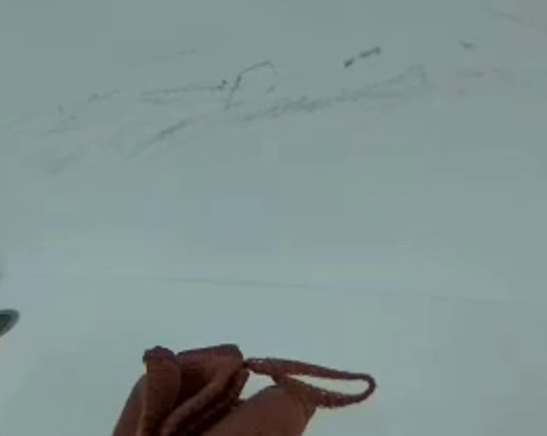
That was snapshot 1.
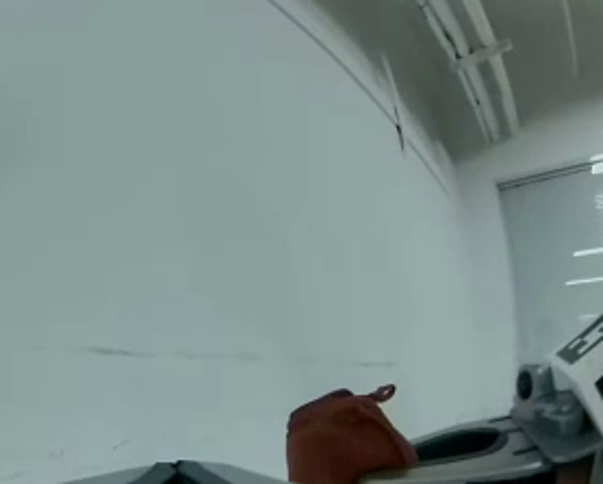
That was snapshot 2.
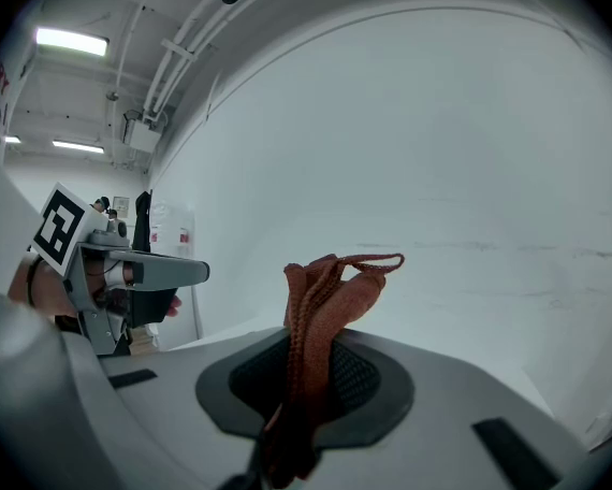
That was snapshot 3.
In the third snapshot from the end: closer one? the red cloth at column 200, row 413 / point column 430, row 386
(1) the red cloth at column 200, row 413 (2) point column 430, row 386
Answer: 1
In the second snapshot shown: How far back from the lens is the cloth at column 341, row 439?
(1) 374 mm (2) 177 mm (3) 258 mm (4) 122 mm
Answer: 2
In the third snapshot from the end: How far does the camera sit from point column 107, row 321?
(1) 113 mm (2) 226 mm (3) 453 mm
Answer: 2
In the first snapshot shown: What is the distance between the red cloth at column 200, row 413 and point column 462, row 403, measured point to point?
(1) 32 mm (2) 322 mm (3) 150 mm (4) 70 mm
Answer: 3
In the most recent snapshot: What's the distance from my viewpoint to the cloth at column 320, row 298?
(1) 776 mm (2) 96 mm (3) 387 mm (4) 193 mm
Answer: 2
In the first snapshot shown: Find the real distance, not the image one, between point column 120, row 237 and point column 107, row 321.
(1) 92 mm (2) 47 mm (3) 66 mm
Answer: 1
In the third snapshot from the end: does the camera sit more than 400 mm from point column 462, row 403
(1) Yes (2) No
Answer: 2
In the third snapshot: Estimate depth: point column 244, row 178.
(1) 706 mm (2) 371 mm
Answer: 1
